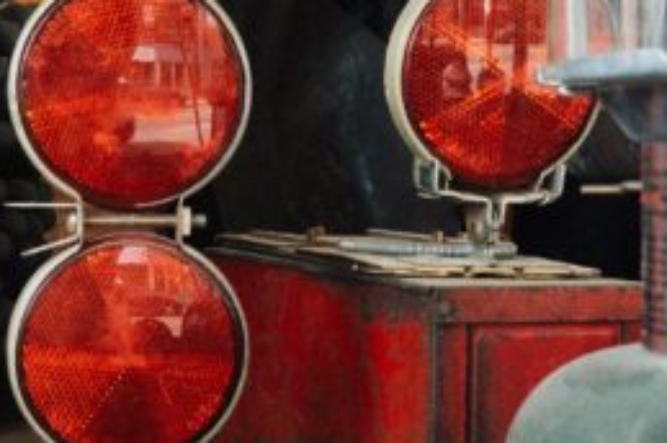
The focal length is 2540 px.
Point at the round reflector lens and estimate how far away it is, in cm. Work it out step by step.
Location: (130, 88)
Opposite edges: (14, 65), (245, 114)
Apparent span = √((245 - 14)² + (114 - 65)²) = 236 px
True span ≈ 8.7 cm
Distance from the camera = focal length · true span / apparent span = 2540 · 8.7 / 236 = 93.6 cm
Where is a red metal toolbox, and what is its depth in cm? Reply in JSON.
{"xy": [395, 385], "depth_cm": 95.1}
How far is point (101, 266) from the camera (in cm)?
92.1
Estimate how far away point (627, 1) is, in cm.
85.1
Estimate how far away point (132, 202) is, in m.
0.940
